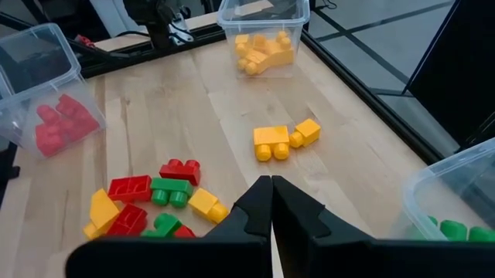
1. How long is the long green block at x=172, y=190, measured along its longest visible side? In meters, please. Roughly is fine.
approximately 0.06m
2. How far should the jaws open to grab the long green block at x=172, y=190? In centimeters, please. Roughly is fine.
approximately 4cm
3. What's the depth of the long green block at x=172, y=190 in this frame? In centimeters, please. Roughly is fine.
approximately 40cm
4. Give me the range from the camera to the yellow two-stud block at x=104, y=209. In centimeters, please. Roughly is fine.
approximately 39cm
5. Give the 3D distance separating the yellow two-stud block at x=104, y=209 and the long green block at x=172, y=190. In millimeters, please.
approximately 109mm
